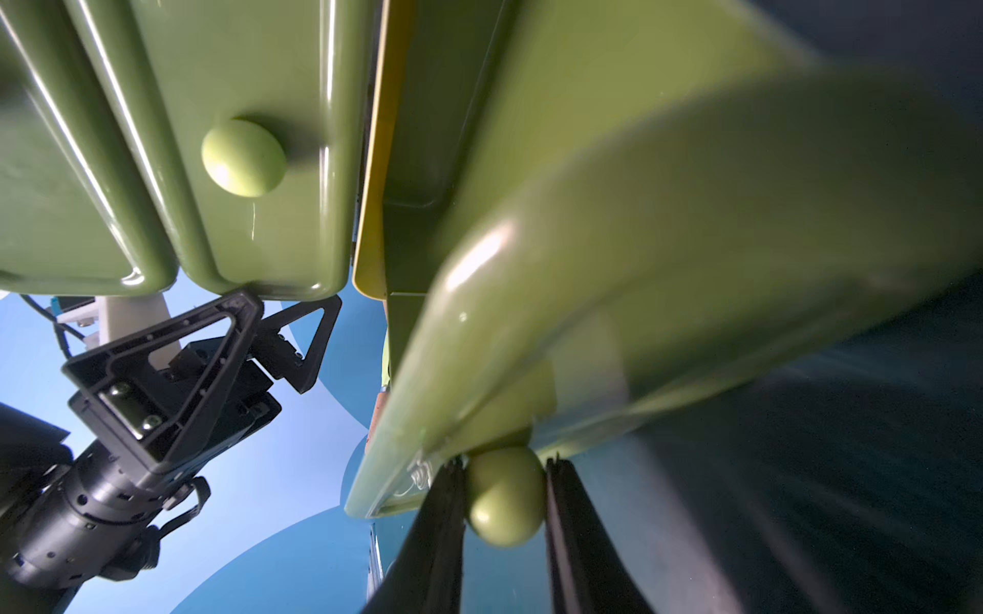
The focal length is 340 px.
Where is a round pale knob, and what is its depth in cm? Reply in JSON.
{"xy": [243, 158], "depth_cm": 10.9}
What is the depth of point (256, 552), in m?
0.595
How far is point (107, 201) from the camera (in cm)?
12.3
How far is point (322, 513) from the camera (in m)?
0.639
